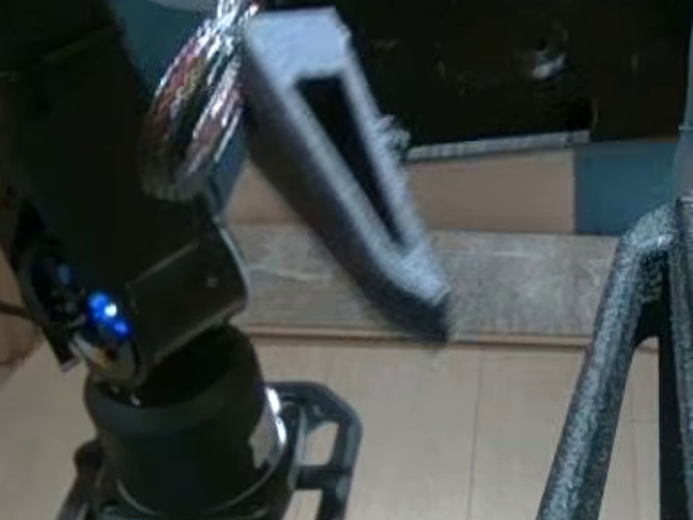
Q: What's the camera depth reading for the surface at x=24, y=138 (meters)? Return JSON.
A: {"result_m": 0.48}
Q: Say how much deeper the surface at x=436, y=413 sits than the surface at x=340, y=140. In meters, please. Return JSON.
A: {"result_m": 1.22}
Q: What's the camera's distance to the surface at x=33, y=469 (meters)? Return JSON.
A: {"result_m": 1.43}
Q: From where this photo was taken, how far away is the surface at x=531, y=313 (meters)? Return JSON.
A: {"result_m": 1.51}
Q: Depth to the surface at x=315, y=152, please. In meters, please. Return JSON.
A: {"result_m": 0.19}
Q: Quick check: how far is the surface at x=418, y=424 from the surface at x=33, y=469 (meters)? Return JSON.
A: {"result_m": 0.44}
